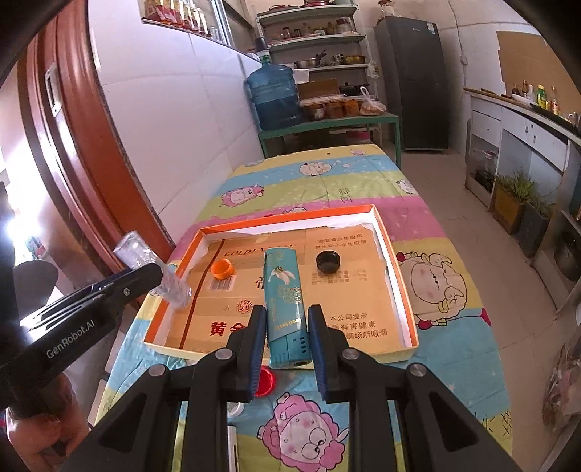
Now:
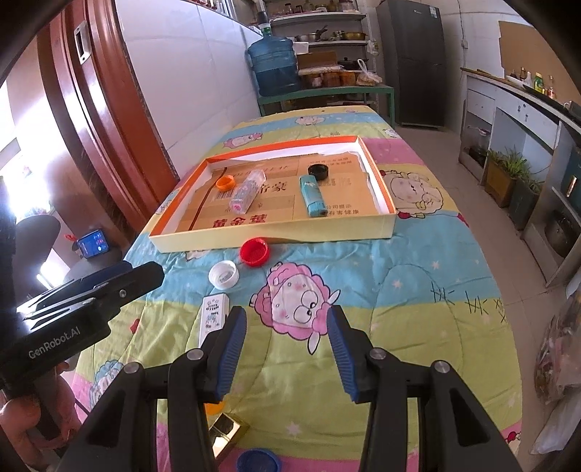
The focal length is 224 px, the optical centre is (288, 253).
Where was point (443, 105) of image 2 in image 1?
[445, 127]
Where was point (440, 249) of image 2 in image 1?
[458, 367]
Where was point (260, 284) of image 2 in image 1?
[267, 416]
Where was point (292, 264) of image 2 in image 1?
[300, 397]
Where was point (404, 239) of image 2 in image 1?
[422, 360]
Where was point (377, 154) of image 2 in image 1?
[393, 225]
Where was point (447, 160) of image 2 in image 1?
[454, 187]
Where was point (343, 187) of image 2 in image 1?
[357, 284]
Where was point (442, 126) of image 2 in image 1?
[446, 149]
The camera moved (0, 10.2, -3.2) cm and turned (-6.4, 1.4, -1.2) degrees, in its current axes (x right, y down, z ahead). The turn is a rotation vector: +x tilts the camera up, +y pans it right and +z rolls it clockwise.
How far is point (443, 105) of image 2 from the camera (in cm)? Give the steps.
Match in image 1: (445, 127)
Lens distortion: too large to triangulate
Depth ≈ 150.3 cm
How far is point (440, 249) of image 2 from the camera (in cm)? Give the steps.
Match in image 1: (458, 367)
Lens distortion: too large to triangulate
Depth ≈ 19.7 cm
